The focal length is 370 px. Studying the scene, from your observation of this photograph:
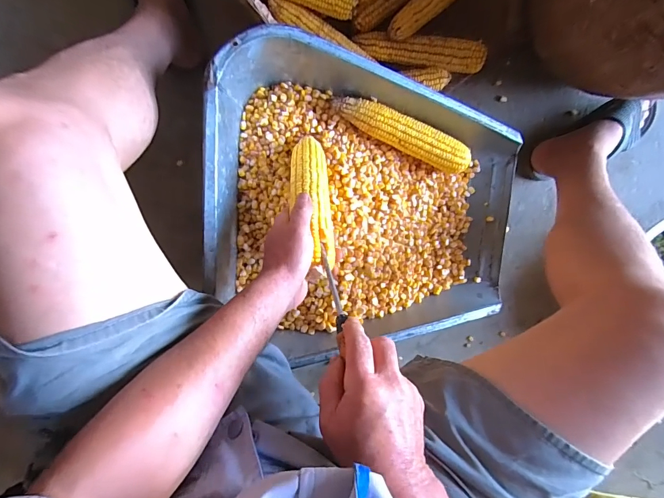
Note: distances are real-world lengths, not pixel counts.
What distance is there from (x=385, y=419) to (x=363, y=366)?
0.042 metres

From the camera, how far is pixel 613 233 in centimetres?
47.3

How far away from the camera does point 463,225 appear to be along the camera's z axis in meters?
0.631

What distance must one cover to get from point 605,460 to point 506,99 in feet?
2.012

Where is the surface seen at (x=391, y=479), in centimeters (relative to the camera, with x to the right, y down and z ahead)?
(4.4, 17.2, 27.6)

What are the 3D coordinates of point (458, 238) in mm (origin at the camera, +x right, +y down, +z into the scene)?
(217, -18, 634)

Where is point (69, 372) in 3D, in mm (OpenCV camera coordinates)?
(-206, 97, 290)

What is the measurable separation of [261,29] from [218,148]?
0.149 m

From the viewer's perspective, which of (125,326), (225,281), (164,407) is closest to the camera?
(164,407)

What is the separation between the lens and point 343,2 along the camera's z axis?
0.567m

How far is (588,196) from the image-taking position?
543 mm

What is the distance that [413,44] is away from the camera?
2.063 ft

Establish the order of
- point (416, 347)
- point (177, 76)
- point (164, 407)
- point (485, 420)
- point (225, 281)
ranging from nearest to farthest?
point (164, 407) → point (485, 420) → point (225, 281) → point (177, 76) → point (416, 347)

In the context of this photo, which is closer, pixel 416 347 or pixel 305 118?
pixel 305 118

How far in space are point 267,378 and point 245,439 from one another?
0.087m

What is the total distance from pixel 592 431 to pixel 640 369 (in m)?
0.072

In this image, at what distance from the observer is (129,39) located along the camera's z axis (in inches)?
17.89

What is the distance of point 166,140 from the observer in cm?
62.5

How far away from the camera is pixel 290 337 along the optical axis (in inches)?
21.53

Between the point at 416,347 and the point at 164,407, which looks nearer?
the point at 164,407

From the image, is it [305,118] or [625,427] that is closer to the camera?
[625,427]

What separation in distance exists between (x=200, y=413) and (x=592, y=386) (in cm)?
35.4

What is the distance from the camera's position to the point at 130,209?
344 millimetres
